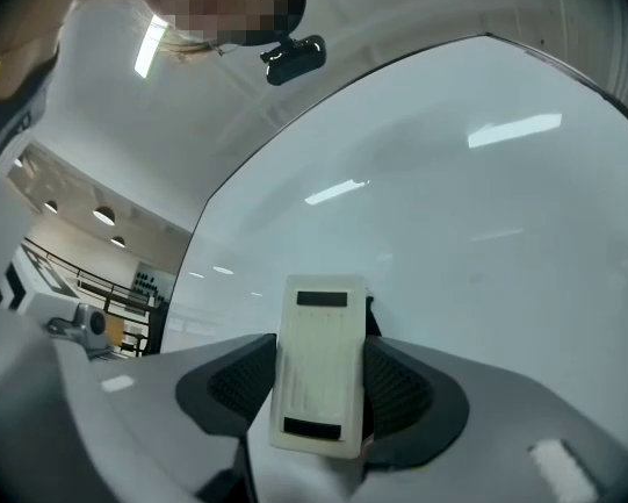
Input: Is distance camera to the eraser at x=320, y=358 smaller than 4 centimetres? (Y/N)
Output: N
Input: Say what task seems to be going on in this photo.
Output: The gripper seems to be holding a pale block up to a glossy whiteboard, perhaps to wipe it or to place the block on it.
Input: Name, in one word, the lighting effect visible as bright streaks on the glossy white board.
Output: Reflections
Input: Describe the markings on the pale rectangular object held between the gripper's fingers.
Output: It has a dark strip near each end and faint lengthwise lines between them.
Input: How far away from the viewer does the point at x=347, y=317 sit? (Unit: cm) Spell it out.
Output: ten centimetres
